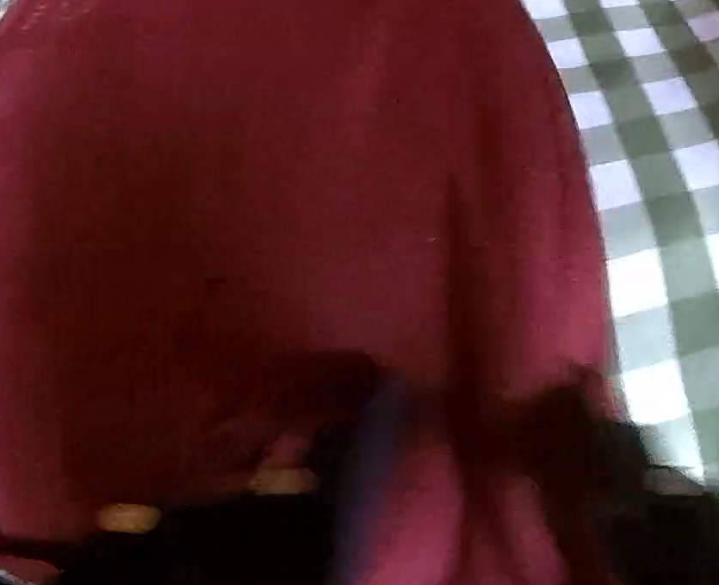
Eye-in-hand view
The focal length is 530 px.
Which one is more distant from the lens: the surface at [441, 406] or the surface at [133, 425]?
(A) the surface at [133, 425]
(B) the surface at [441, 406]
(A)
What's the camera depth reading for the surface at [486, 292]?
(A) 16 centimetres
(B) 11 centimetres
(B)
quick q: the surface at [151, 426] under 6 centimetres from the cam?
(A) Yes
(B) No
(B)
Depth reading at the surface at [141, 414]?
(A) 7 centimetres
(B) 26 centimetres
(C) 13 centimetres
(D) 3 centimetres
(C)
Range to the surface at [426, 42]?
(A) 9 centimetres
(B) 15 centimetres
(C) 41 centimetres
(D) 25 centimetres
(B)
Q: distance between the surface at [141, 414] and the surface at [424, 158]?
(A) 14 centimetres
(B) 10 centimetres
(B)
